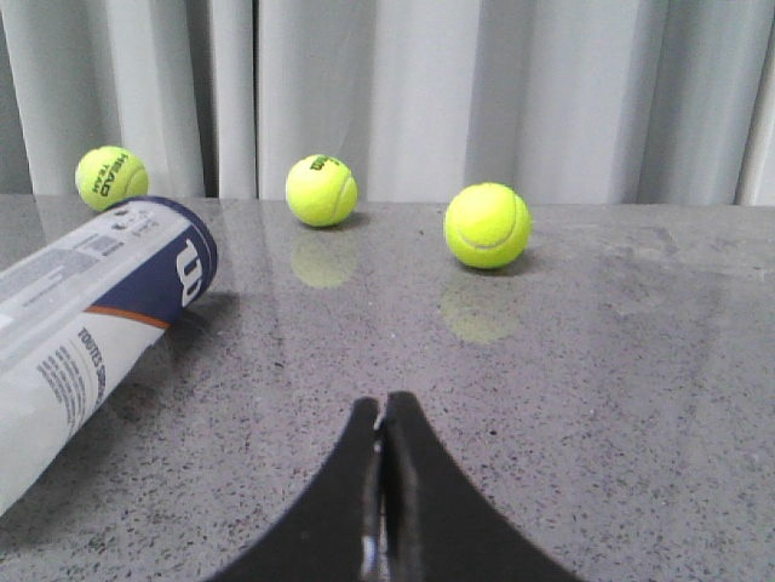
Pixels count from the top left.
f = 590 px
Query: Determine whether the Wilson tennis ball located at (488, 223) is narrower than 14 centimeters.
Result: yes
